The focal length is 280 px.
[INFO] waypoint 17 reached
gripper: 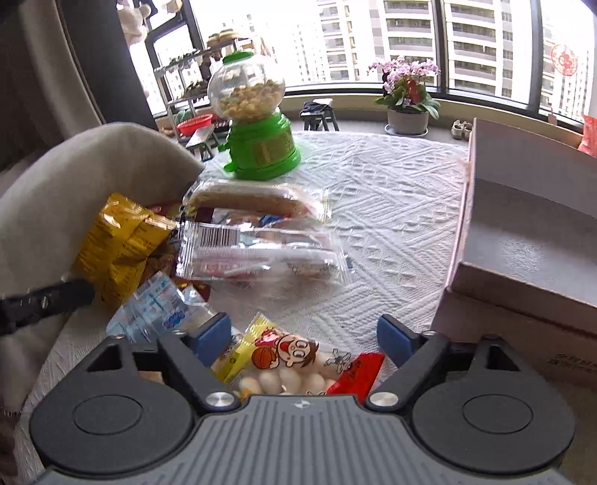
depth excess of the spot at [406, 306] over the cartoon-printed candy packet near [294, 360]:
3 cm
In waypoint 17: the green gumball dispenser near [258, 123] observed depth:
29 cm
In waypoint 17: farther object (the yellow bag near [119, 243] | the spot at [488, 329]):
The yellow bag near [119, 243]
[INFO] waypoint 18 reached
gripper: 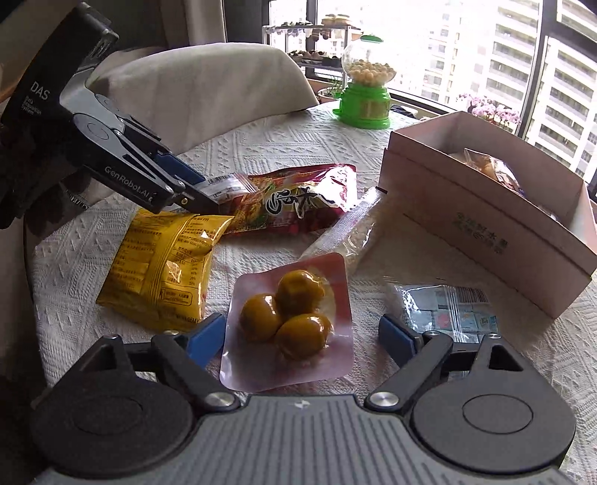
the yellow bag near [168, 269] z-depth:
16 cm
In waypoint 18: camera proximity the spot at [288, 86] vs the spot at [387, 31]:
The spot at [288, 86]
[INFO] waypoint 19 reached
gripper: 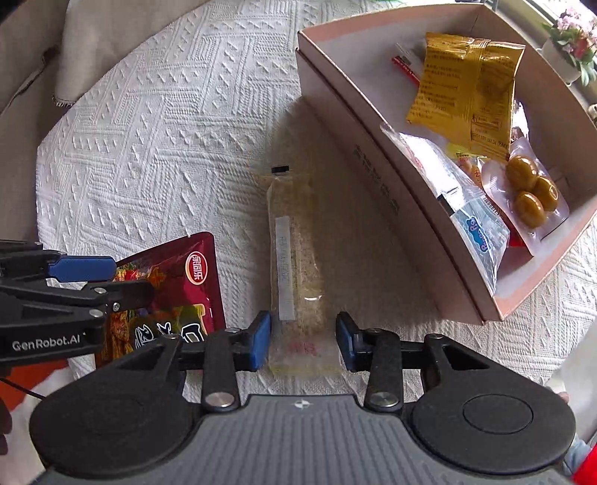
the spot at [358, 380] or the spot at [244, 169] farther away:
The spot at [244, 169]
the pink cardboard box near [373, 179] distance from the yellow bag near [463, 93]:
10 cm
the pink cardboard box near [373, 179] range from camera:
16 cm
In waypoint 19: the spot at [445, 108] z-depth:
16 cm
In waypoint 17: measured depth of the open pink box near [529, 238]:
18 cm
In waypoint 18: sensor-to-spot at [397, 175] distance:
22 cm
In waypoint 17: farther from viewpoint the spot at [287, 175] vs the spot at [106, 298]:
The spot at [287, 175]
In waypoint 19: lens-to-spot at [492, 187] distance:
16 cm
